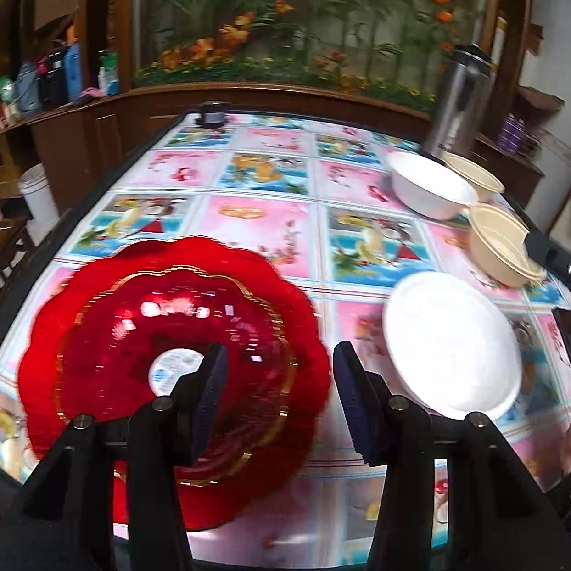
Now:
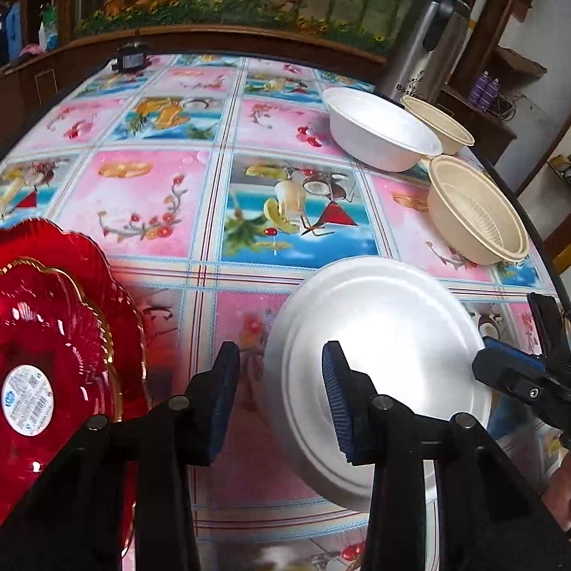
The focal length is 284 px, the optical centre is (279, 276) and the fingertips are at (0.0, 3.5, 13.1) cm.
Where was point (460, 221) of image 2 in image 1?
[495, 254]
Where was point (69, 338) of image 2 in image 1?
[231, 325]
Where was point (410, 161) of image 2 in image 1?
[454, 211]
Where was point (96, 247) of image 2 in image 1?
[267, 260]
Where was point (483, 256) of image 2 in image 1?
[513, 279]
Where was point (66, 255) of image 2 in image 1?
[230, 265]
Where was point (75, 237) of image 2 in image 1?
[245, 252]
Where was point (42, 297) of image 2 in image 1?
[203, 295]
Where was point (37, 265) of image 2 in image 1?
[198, 271]
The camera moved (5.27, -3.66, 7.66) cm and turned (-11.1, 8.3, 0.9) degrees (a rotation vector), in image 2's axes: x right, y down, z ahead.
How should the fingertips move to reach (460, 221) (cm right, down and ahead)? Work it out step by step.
In image 1: (495, 254)
Lens distortion: too large to triangulate
Depth ≈ 20.7 cm
Right of the camera ≈ 15.7 cm
Down from the camera ≈ -4.7 cm
From the fingertips = (right, down, depth) - fingertips = (15.7, -4.7, 20.7) - (0.0, 3.5, 13.1) = (15.7, -8.2, 7.6) cm
If I closed now, would that point be between the fingertips? no
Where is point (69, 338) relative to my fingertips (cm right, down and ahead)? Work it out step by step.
In image 1: (231, 325)
Lens distortion: too large to triangulate
Depth ≈ 12.2 cm
Right of the camera ≈ -11.5 cm
Down from the camera ≈ 3.4 cm
From the fingertips = (right, down, depth) - fingertips = (-11.5, 3.4, 12.2) - (0.0, 3.5, 13.1) = (-11.5, -0.1, -0.9) cm
If I closed now, would that point be between the fingertips? no
